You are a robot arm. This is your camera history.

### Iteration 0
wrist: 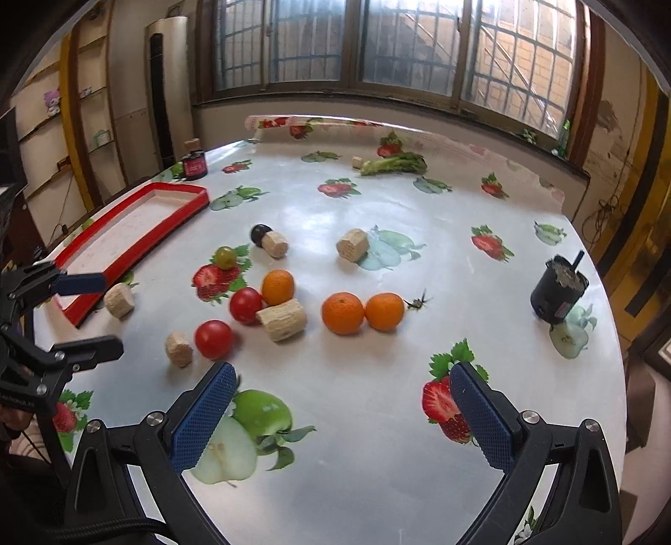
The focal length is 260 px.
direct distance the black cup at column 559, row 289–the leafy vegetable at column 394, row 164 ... 39.9 cm
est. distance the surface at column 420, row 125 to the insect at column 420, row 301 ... 121.9 cm

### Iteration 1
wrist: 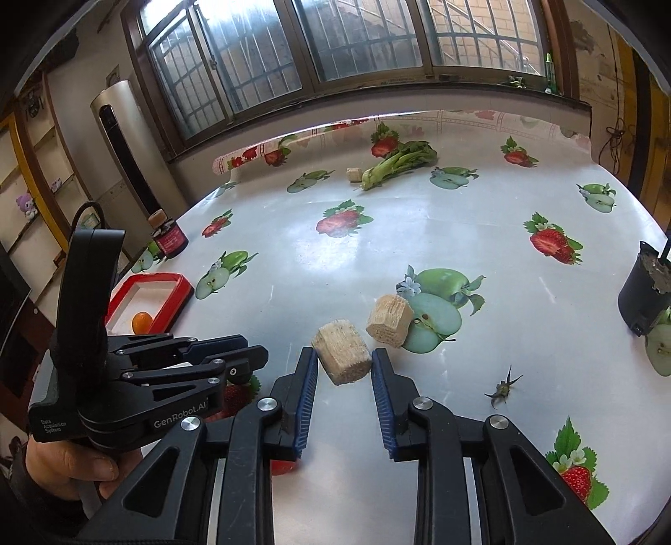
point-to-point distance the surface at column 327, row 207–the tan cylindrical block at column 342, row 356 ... 28.9 cm
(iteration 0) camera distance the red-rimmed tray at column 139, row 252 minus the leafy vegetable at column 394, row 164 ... -21.9 cm
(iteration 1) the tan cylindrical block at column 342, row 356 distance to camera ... 12.1 cm
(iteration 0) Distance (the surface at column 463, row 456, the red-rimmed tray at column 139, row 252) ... 42.0 cm
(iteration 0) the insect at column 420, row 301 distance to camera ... 25.3 cm
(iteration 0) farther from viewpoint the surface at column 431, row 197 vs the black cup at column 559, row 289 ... the surface at column 431, row 197
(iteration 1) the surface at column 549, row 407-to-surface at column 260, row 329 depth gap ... 11.5 cm
